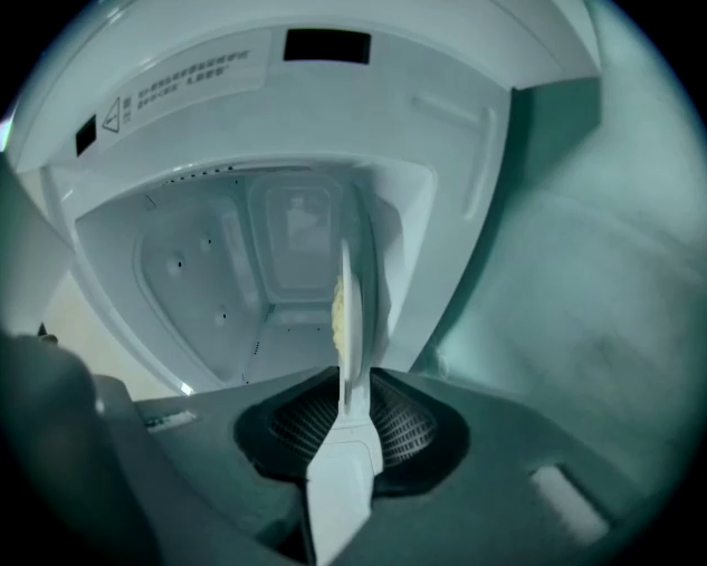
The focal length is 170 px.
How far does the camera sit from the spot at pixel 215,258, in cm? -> About 21.5 cm from the camera.
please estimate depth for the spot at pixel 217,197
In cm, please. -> Close to 19.8 cm.
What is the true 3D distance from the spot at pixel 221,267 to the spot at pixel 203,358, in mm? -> 142 mm or so.
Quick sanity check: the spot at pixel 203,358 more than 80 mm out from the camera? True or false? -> True.
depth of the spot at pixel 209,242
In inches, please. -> Its depth is about 7.9 in.
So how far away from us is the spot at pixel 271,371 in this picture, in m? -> I'd estimate 0.267 m.
